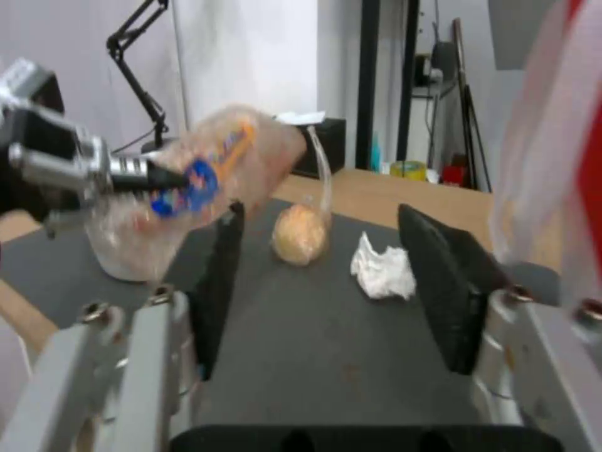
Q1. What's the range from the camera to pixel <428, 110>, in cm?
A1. The depth is 180.2 centimetres.

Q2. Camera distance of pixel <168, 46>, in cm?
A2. It's about 106.1 centimetres away.

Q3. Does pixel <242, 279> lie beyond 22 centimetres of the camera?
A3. yes

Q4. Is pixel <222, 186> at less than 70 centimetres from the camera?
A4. yes

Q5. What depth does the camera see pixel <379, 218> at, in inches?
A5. That's 22.7 inches.

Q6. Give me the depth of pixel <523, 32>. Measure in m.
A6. 1.424 metres from the camera.

